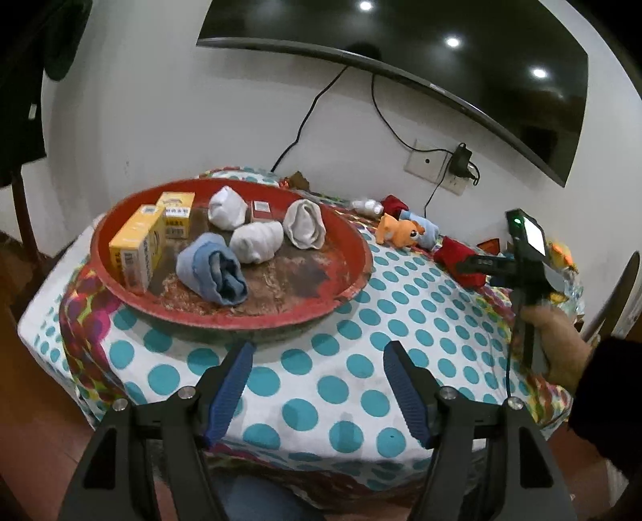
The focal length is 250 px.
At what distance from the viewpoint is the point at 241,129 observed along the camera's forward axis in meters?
0.47

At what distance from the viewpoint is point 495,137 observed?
423 millimetres

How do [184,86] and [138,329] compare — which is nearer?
[138,329]

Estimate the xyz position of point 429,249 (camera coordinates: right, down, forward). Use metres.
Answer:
(0.218, -0.053, 0.440)

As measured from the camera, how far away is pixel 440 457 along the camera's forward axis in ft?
0.15

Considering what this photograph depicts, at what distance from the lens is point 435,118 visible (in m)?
0.43

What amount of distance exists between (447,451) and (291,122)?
572 millimetres

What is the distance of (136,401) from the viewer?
12.5 cm

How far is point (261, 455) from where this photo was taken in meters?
0.16

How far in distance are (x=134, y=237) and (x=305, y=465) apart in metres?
0.23

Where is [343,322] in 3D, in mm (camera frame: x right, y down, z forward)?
(25, 43, 232)

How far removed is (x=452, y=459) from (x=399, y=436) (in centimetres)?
12.3

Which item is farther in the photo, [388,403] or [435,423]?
[388,403]

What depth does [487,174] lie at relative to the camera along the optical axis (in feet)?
1.59

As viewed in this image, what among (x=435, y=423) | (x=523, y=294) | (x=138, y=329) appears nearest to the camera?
(x=435, y=423)

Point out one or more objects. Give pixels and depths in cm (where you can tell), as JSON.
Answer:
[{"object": "red round tray", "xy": [225, 317]}, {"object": "small red box", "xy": [262, 209], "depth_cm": 31.9}, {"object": "dark screen", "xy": [401, 60]}, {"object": "blue roll", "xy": [213, 273], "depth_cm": 17.9}]

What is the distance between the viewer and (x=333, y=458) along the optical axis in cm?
13.2

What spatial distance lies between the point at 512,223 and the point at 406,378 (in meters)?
0.31
